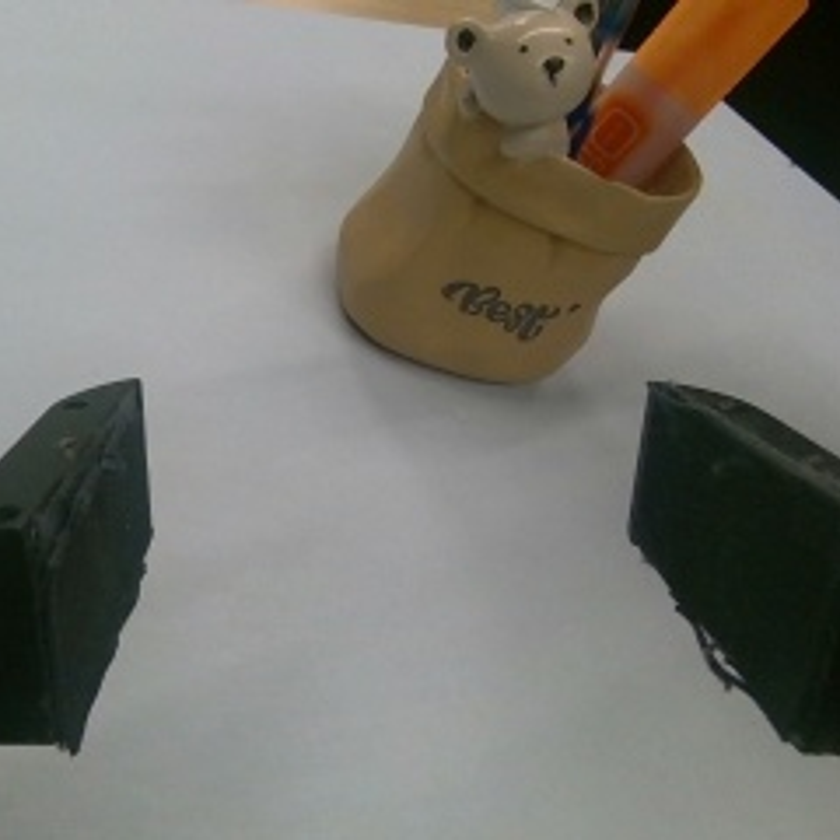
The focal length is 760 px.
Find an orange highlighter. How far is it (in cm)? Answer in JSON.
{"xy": [715, 36], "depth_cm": 19.4}
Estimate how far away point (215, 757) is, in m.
0.15
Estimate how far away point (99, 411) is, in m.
0.09
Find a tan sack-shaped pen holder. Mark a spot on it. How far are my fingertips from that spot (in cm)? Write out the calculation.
Where the fingertips would meet: at (382, 433), depth ≈ 11.2 cm
Tan sack-shaped pen holder: at (491, 243), depth ≈ 20.1 cm
Ahead = object depth − fingertip depth = 20.1 − 11.2 = 8.9 cm
Right of the fingertips ≈ 3.7 cm
Down from the fingertips ≈ -4.9 cm
Distance = √(ahead² + right² + down²) = √(8.9² + 3.7² + (-4.9)²) = 10.8 cm
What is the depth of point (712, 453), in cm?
9.1
